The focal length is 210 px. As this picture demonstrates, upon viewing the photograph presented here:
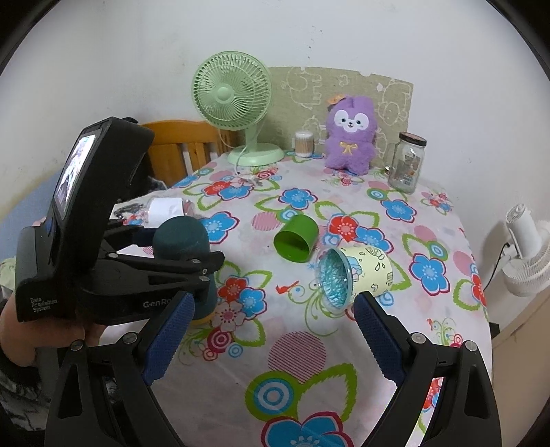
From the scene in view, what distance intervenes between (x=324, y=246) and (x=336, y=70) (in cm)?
50.9

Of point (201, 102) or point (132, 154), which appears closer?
point (132, 154)

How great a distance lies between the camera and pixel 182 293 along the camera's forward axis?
0.103 metres

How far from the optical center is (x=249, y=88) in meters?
0.396

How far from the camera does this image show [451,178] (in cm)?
47.0

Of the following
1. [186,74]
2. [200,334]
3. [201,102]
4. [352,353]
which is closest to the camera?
[352,353]

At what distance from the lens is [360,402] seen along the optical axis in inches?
5.71

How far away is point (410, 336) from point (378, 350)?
0.73 inches

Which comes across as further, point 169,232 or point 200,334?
point 200,334

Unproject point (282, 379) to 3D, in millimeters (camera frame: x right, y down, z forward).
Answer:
(8, 142, 174)

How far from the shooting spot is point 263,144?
2.105ft

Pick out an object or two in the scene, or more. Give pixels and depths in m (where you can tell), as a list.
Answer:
- green cup (295, 237)
- round table (309, 344): 0.202 m

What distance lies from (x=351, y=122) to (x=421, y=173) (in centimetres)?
27.8

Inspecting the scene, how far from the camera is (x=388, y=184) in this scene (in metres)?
0.477

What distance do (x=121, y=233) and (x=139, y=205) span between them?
57.2cm

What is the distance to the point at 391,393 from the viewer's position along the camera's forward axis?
14.6cm

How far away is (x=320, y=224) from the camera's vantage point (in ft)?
1.169

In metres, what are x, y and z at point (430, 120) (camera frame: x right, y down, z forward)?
(0.444, -0.324, 0.409)
